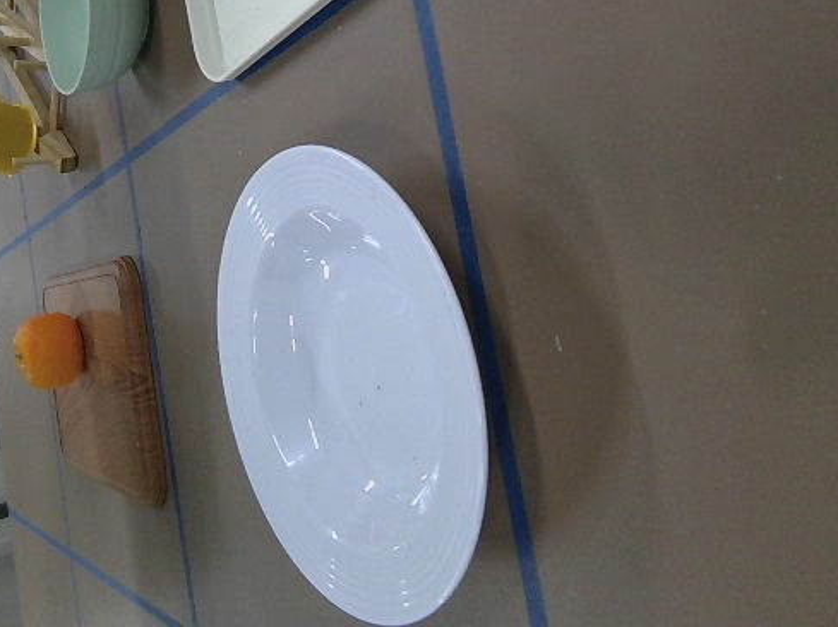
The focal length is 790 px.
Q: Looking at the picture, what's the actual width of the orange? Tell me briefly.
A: Just about 6.5 cm.
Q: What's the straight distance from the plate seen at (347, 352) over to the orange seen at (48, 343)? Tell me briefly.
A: Around 46.0 cm.
